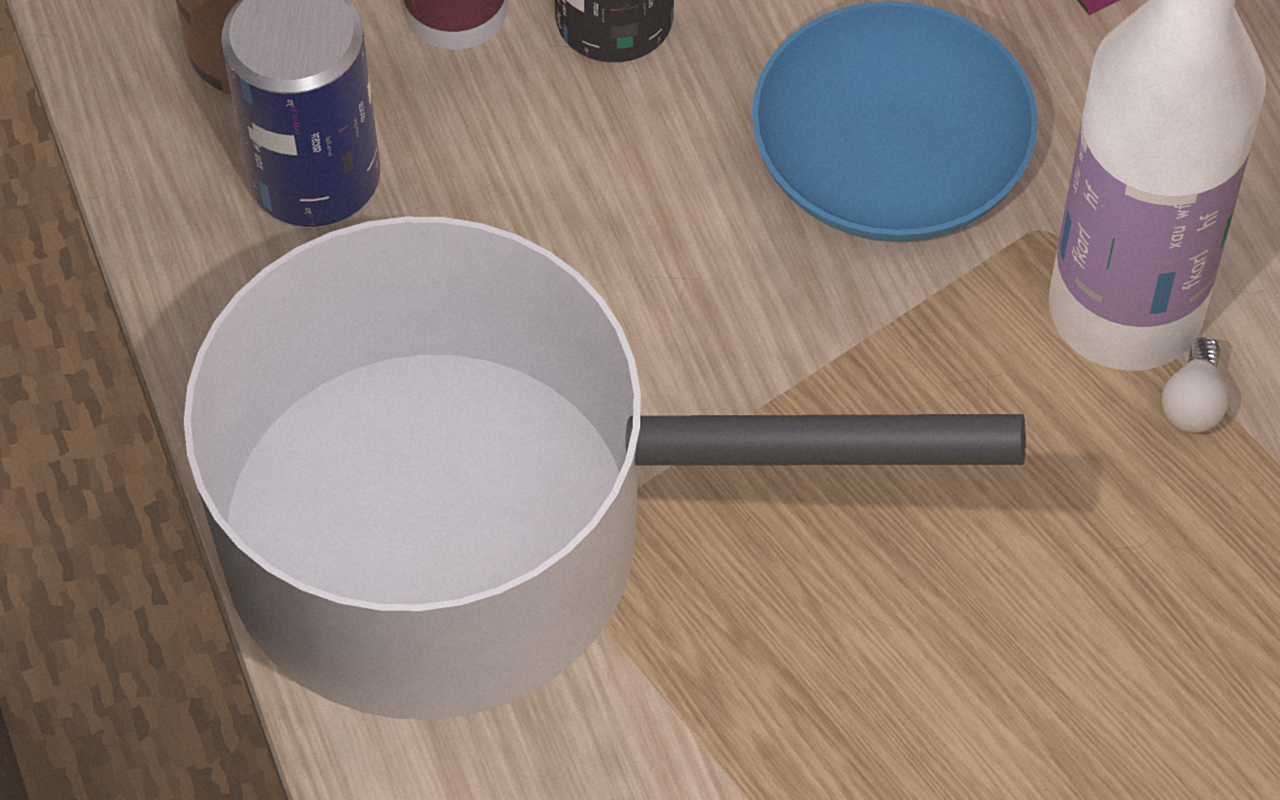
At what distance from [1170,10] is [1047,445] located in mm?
259

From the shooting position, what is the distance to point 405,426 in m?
1.570

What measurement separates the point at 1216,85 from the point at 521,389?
370 millimetres

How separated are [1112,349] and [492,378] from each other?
296mm

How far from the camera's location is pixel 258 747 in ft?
7.940

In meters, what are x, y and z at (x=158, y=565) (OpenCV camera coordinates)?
(-0.364, 0.125, 2.496)

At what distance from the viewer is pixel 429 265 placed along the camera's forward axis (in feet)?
5.003

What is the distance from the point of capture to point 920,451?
1.414 m

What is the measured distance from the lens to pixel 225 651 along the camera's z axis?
96.84 inches

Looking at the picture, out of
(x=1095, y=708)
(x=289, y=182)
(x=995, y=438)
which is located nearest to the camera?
(x=995, y=438)

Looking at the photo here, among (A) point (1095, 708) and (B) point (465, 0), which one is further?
(B) point (465, 0)

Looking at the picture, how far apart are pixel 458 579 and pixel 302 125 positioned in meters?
0.226

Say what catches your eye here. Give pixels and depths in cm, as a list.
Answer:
- bulb (1197, 390): 154.7 cm
- pot (458, 461): 156.0 cm

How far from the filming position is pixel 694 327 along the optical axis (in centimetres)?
160.2

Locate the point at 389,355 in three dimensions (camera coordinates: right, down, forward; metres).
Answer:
(-0.120, -0.021, 1.586)

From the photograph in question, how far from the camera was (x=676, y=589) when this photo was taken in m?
1.530

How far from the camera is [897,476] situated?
1.559 metres

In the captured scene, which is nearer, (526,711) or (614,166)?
(526,711)
